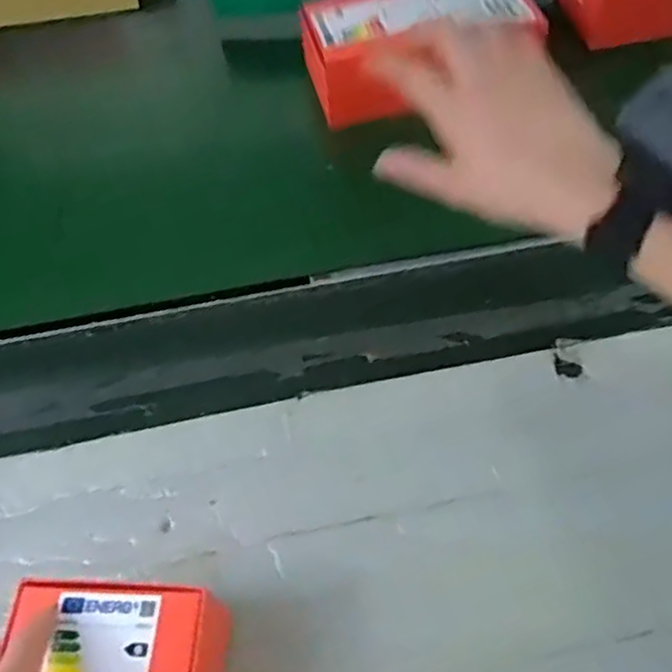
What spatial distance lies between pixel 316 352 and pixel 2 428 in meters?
0.199

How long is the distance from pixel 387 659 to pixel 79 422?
230mm

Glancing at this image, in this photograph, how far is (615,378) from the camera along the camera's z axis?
0.441 metres

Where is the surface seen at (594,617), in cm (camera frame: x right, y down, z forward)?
(13.2, 14.2, 38.6)

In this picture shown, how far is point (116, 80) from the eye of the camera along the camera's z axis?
849 mm

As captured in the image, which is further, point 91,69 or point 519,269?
point 91,69

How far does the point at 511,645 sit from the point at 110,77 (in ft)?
2.398

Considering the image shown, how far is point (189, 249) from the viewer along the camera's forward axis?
36.84 inches

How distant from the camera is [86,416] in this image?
47.1 centimetres

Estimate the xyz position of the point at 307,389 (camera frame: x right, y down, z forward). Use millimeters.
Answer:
(-17, 31, 462)

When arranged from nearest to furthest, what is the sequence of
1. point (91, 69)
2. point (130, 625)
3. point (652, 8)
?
point (130, 625), point (652, 8), point (91, 69)

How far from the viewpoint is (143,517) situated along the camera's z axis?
0.434m

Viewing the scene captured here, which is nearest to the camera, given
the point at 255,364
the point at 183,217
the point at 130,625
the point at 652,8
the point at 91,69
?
the point at 130,625

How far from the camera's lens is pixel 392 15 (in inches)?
22.96

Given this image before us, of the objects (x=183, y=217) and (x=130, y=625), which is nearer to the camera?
(x=130, y=625)

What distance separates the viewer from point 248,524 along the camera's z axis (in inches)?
16.74

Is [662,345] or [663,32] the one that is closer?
[662,345]

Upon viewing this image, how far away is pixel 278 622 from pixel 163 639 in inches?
2.98

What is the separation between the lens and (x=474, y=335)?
478 millimetres

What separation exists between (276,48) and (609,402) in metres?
0.474

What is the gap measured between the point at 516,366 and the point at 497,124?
0.145 metres

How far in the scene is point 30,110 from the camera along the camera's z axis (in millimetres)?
831

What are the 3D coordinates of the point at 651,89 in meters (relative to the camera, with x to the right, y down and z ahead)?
(0.148, -0.116, 0.343)
